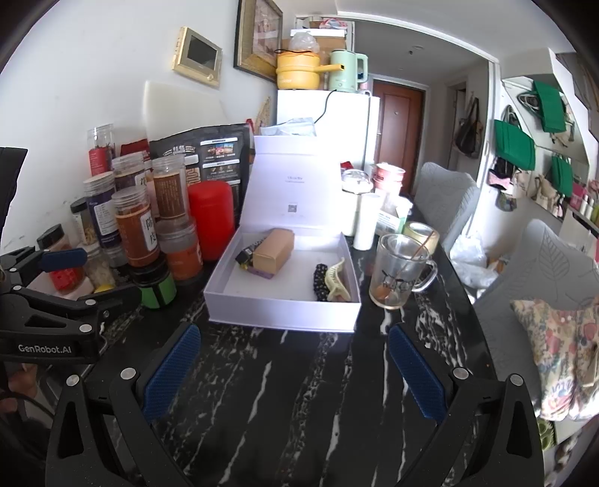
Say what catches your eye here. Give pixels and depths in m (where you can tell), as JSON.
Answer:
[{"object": "black marbled worktop", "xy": [300, 393], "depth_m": 0.242}, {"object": "tan carton", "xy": [273, 252], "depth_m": 0.401}, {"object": "glass mug", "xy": [401, 274]}, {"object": "white fridge", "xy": [337, 124], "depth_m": 0.973}, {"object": "red canister", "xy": [210, 221], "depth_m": 0.413}]

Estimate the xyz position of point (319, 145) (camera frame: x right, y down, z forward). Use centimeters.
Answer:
(6.3, -28.1, 53.9)

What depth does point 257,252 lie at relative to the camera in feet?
1.305

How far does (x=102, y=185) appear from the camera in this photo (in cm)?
24.5

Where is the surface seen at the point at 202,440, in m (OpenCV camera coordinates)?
(-0.101, 0.202, 0.177)

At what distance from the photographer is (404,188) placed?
3.636 meters

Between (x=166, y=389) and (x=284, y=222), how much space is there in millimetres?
434

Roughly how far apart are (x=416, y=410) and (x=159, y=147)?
66.2cm

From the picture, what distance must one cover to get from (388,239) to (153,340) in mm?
408

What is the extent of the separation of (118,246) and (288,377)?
330 mm

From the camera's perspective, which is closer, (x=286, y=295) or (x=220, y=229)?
(x=286, y=295)

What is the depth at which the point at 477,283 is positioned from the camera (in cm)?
138.1

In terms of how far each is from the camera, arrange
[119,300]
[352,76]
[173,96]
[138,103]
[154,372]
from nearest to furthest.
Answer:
[154,372] → [119,300] → [138,103] → [173,96] → [352,76]

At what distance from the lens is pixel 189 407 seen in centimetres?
21.0

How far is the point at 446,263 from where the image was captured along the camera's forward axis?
502mm

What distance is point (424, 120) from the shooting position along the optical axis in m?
2.773

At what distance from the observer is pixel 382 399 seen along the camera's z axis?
0.231 metres

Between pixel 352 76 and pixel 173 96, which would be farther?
pixel 352 76
